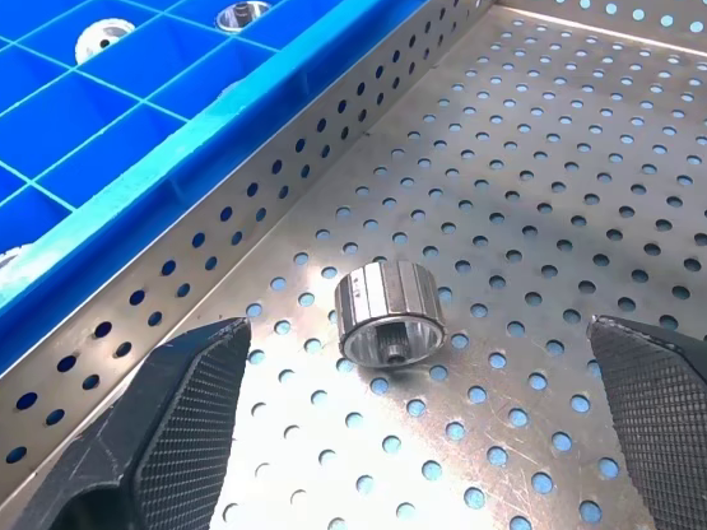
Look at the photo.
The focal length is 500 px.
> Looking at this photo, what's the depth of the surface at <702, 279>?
Depth: 0.212 m.
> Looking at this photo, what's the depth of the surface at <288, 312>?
Depth: 0.219 m.
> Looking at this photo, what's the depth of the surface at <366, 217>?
Depth: 0.249 m.
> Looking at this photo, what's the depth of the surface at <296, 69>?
Depth: 0.225 m.
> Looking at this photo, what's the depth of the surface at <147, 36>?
Depth: 0.282 m.
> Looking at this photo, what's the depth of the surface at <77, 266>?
Depth: 0.171 m.
